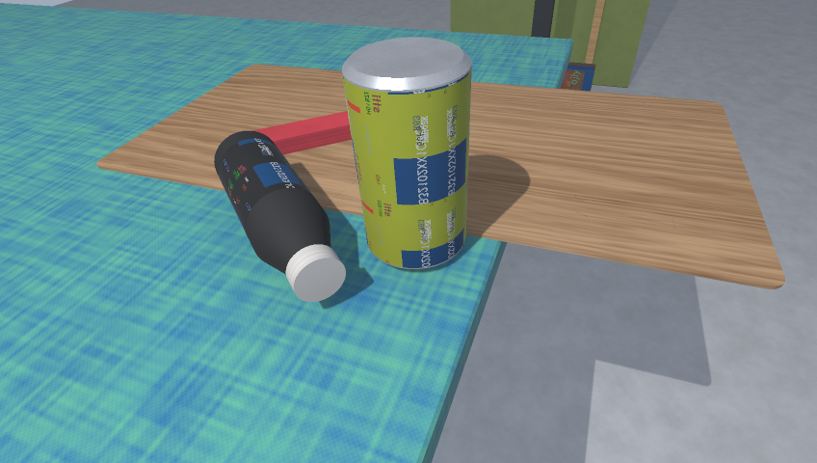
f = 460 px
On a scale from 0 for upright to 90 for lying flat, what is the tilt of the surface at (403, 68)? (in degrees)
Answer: 90
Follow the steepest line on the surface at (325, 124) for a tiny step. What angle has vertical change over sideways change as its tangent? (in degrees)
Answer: 1
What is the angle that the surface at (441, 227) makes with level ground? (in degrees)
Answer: 90
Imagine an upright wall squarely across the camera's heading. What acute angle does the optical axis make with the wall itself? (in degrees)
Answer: 50
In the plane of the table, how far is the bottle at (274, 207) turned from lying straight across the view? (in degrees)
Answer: 60
